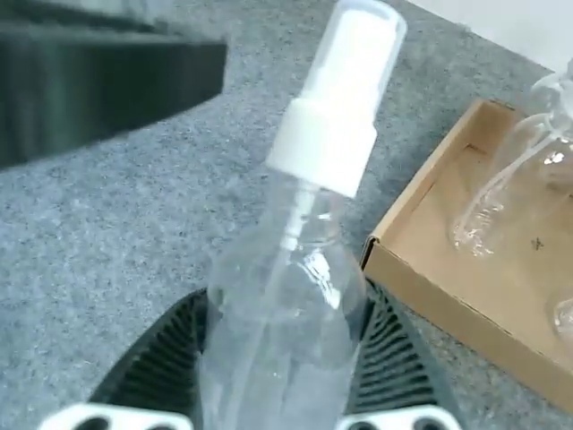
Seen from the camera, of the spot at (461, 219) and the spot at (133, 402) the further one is the spot at (461, 219).
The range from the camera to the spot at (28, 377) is 0.201 meters.
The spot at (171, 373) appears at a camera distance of 0.089 meters.
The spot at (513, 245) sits 0.258 meters from the camera.
